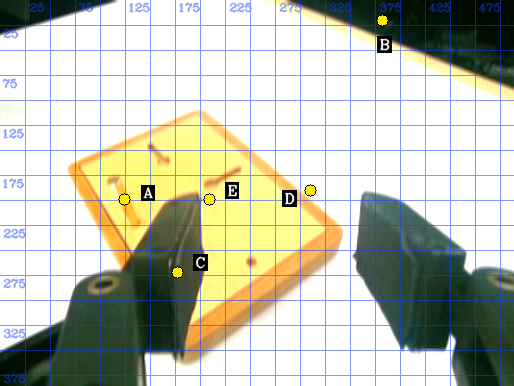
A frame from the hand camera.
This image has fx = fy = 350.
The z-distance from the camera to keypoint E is twenty-three centimetres.
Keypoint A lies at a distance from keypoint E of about five centimetres.
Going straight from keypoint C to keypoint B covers two hundred four centimetres.
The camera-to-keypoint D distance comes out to twenty-seven centimetres.
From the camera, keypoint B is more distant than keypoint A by one hundred fifty-seven centimetres.
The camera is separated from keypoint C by seven centimetres.
